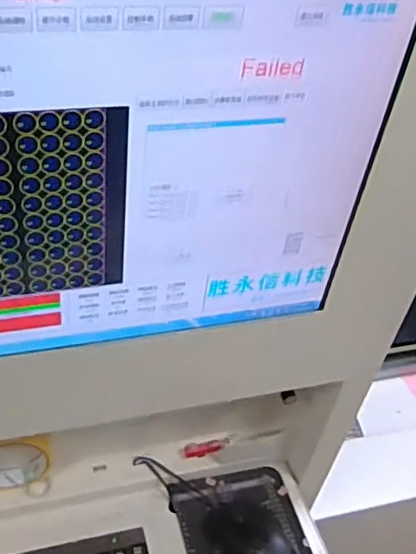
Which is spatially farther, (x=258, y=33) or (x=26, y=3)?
(x=258, y=33)

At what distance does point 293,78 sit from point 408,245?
7.80 inches

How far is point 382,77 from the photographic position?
0.369m

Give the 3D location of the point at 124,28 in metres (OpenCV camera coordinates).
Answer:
(-0.043, -0.127, 0.298)

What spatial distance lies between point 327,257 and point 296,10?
0.191m

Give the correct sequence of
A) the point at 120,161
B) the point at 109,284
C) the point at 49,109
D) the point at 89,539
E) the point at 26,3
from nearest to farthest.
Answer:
the point at 26,3 < the point at 49,109 < the point at 120,161 < the point at 109,284 < the point at 89,539

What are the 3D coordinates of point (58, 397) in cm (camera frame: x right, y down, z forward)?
(-19.4, 15.4, 74.6)

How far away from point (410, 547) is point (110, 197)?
113.2 cm

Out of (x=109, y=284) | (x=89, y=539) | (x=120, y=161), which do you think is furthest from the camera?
(x=89, y=539)

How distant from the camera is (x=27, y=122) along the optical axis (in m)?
0.313

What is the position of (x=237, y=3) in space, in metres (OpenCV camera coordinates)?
(0.014, -0.143, 0.310)

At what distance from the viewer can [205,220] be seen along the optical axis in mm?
396

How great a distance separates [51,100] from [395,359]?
3.215 ft

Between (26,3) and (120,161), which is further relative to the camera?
(120,161)

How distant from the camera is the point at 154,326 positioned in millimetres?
455

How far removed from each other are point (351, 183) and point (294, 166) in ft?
0.161

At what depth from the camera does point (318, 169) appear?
1.304 ft

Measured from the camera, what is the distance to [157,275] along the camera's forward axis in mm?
416

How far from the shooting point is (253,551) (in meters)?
0.591

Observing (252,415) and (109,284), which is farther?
(252,415)

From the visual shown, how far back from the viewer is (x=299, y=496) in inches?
26.31

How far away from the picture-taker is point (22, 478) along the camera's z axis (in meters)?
0.615

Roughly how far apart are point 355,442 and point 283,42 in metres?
0.754
